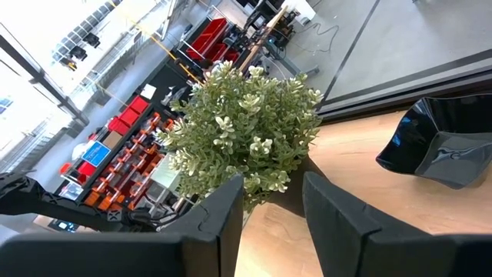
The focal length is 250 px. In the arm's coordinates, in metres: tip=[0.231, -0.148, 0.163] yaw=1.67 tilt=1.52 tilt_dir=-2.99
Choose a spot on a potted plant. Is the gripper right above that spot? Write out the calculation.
Potted plant: at (244, 133)
Spot straight below the gripper: below the picture
Error right in the picture ≈ -0.035 m
Error up in the picture ≈ 0.135 m
Picture right, in the arm's axes = (cos(yaw), sin(yaw)) = (cos(1.67), sin(1.67)) = (-0.099, 0.995)
Picture up, in the arm's axes = (-sin(yaw), cos(yaw)) = (-0.995, -0.099)
Move = error right × picture right + error up × picture up = -0.035 × (-0.099, 0.995) + 0.135 × (-0.995, -0.099) = (-0.131, -0.048) m
New position = tip + move = (0.231, -0.148) + (-0.131, -0.048) = (0.100, -0.196) m
Distance to move = √((-0.131)² + (-0.048)²) = 0.140 m
Lined up (within 0.02 m)? 0.140 ≥ 0.02, so no
